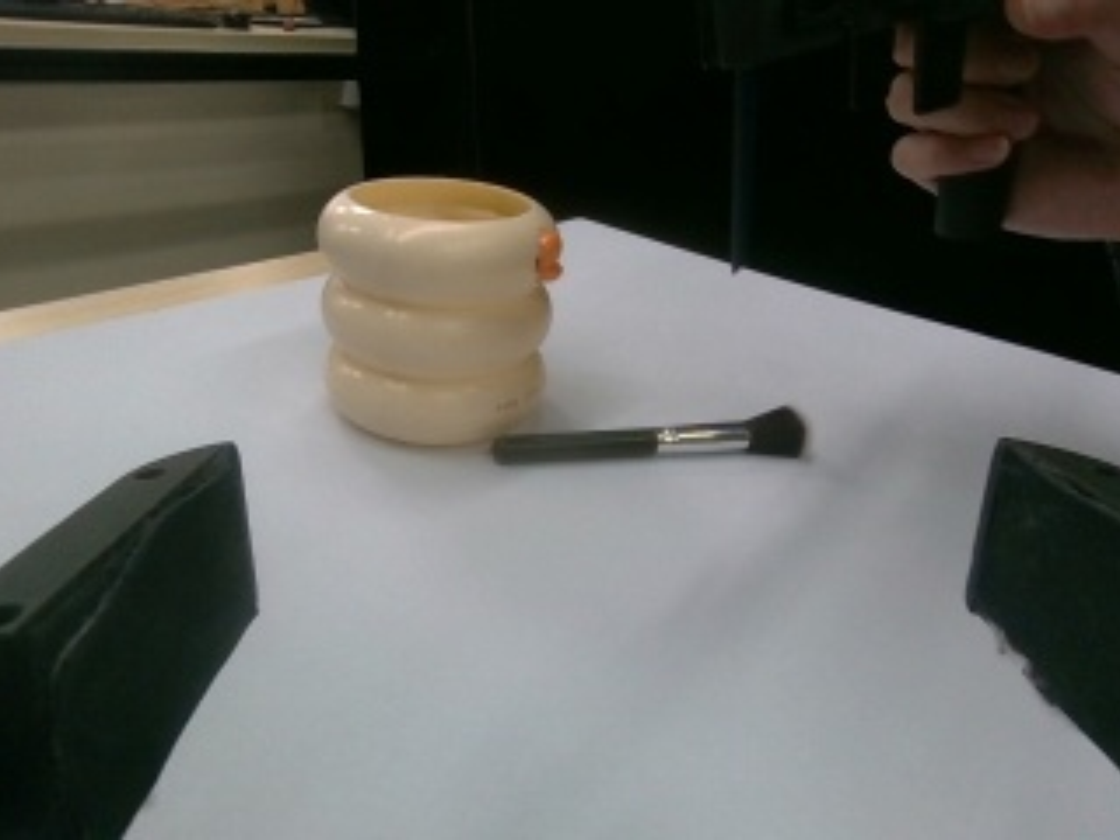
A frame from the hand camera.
A crop window starts centred on the image; to move it farther from the thin brush at (771, 432), should it slide left or right?
left
Suppose the camera were aimed squarely at the thin brush at (771, 432). Which way, left or right, should it pan to center the cup at (442, 246)?
left
Suppose the image is rotated 180 degrees. Which of the cup at (442, 246) or the thin brush at (771, 432) would end up nearer the top edge?
the thin brush
